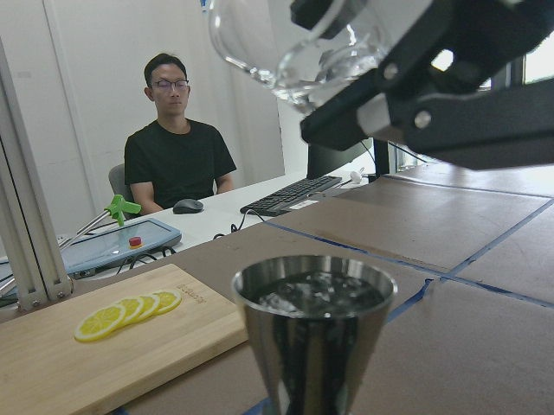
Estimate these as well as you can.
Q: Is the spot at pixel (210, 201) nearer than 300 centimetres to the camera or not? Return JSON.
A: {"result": true}
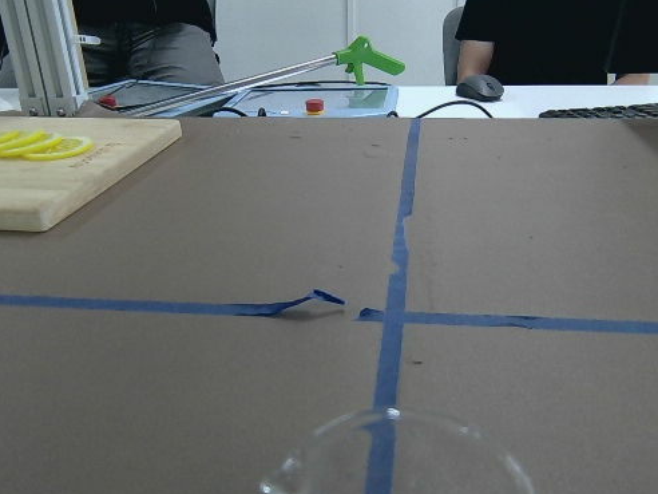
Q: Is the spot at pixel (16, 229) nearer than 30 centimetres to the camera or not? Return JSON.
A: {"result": false}
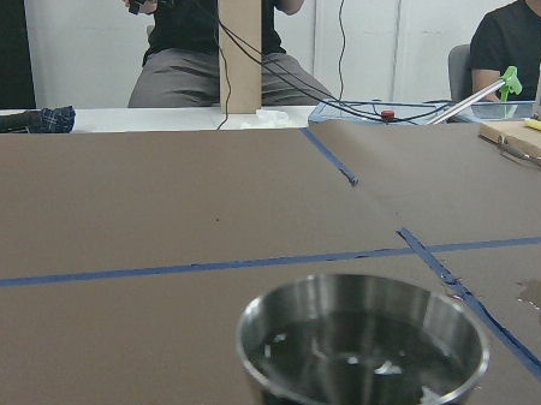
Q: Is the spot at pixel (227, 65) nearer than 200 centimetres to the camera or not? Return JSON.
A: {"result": true}
